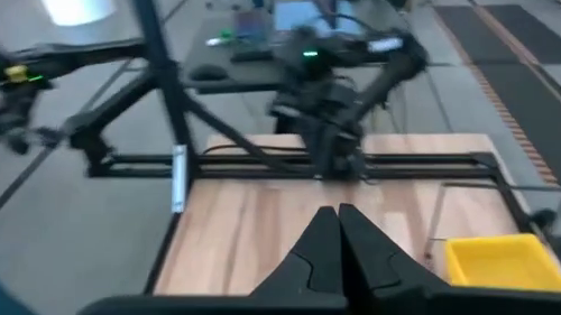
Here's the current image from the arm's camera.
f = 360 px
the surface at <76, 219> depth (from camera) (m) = 2.05
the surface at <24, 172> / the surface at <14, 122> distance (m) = 1.99
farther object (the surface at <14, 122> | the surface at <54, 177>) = surface at <54, 177>
